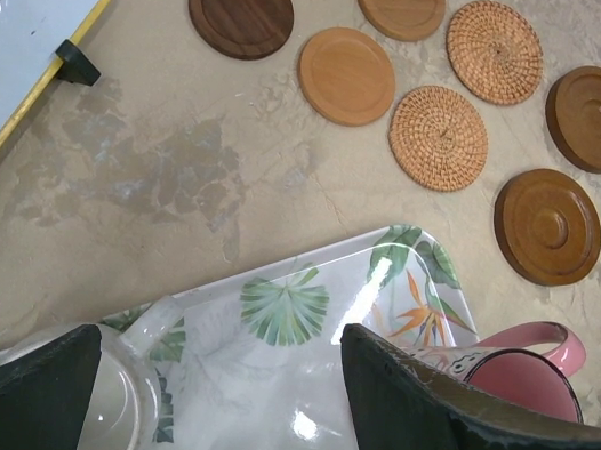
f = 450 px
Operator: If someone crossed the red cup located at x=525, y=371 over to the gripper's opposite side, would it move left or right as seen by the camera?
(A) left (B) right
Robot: A
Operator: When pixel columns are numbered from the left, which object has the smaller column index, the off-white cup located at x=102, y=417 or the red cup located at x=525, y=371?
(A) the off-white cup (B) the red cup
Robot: A
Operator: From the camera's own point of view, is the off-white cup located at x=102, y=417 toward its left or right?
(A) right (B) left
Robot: B
